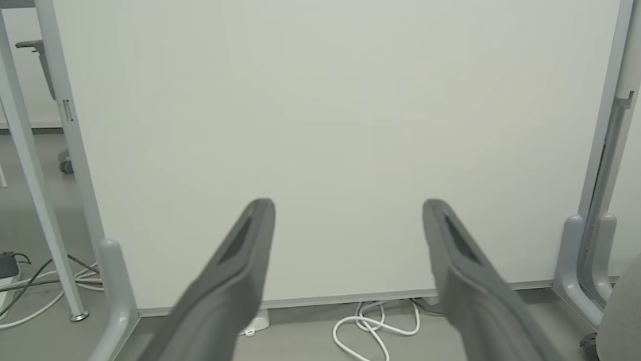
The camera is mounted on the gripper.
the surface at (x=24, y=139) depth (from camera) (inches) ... 33.4
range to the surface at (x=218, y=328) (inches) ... 2.9
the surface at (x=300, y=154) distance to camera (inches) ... 28.7
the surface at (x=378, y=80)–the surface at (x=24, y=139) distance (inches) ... 29.2
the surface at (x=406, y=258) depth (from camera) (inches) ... 31.8
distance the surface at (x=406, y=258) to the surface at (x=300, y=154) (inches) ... 12.4
